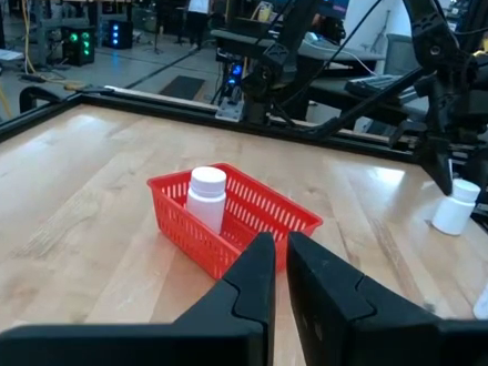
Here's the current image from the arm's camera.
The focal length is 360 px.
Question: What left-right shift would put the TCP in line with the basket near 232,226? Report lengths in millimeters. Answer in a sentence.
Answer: The horizontal offset in the image from the tool tip to the basket near 232,226 is 26 millimeters to the left.

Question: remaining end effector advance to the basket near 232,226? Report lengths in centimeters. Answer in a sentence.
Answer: Measured along the approach axis, the fingertips are short of the basket near 232,226 by 28.2 centimeters.

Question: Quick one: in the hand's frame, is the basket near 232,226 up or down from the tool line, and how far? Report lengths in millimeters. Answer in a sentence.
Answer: The TCP, moving up or down in the gripper frame to center on the basket near 232,226, needs to go 140 millimeters down.

